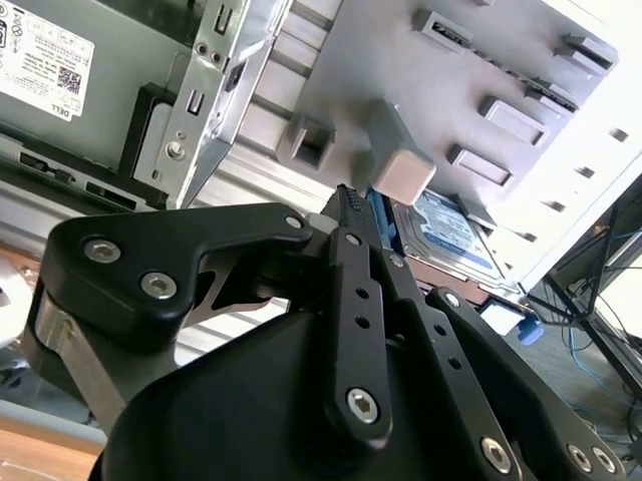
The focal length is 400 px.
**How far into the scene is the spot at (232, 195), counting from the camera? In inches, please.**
15.4 in

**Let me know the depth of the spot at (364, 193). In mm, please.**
339 mm

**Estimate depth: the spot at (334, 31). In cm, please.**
31.2 cm

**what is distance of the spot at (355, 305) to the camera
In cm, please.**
8.8 cm

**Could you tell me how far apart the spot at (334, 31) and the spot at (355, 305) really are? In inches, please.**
11.3 in

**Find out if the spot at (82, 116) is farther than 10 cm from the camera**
yes

